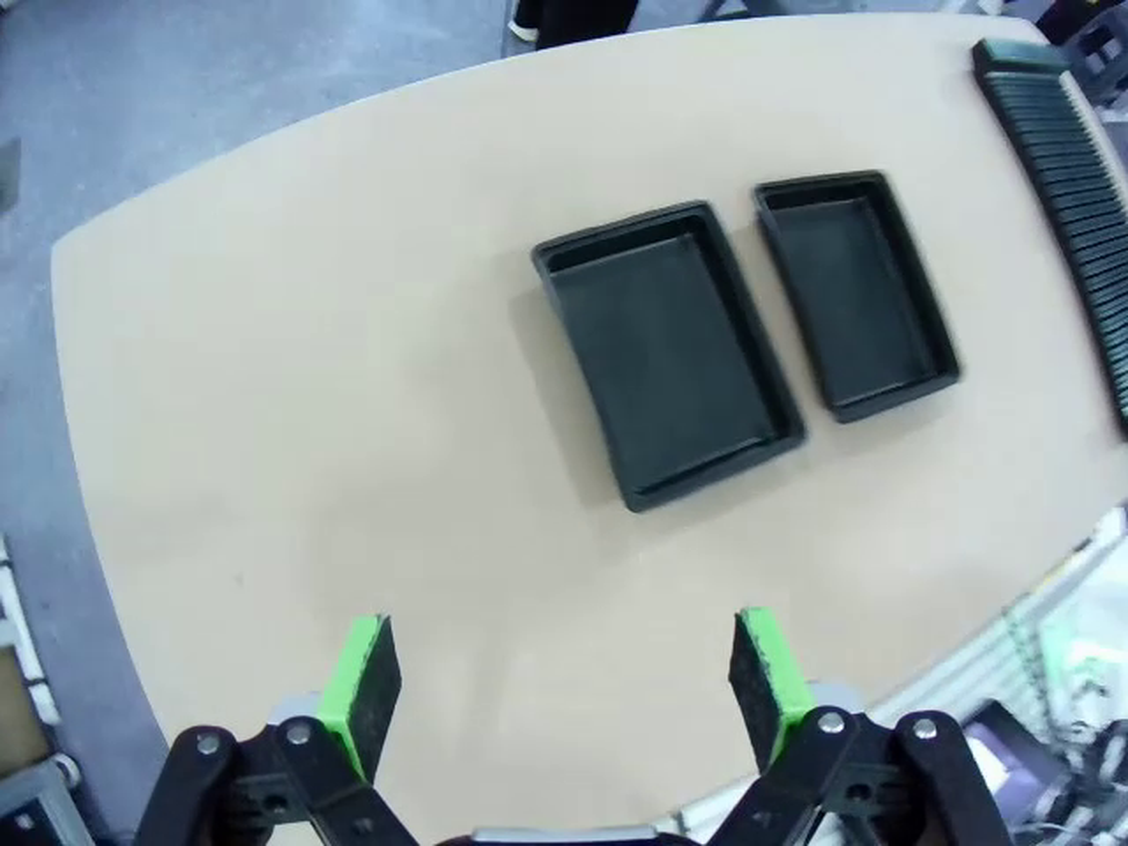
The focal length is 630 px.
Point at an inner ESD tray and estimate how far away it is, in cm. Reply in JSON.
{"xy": [695, 406], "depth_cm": 43.8}
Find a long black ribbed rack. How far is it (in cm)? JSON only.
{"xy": [1019, 74], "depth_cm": 51.3}
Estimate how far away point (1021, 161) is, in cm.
51.9
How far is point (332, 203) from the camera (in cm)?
42.6
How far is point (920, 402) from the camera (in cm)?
46.6
